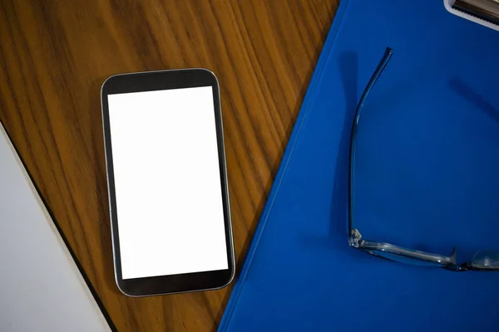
Checking: how far is the eyeglass temple arm at 356,120 from my camera right now? Roughly is fine.
0.39 m
